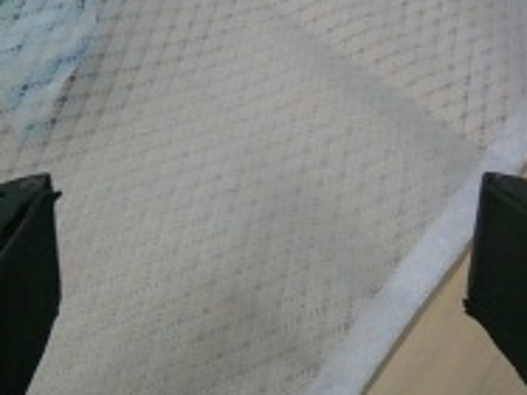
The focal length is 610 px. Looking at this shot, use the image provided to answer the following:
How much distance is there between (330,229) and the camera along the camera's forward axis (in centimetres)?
18.8

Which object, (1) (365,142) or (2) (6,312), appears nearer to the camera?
(2) (6,312)

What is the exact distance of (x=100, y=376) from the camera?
15.7 cm

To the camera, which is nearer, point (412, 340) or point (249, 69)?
point (412, 340)

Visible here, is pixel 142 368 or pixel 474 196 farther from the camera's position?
pixel 474 196

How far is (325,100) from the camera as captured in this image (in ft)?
0.693

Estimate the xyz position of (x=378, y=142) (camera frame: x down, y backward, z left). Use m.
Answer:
(-0.018, -0.206, -0.038)

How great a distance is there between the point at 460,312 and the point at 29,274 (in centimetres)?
13.4

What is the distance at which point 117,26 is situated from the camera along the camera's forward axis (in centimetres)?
20.9

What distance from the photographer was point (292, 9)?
229 millimetres

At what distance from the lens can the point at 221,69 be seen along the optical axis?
21.1 centimetres

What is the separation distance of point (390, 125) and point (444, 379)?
8.3 cm

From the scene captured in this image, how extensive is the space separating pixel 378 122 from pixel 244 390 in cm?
10.0

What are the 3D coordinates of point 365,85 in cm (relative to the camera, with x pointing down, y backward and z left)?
(-3.9, -21.6, -3.5)

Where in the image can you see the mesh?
(241,252)

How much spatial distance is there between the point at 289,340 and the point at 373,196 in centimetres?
5.5

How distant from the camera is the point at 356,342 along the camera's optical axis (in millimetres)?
173

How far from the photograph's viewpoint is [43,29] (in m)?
0.198
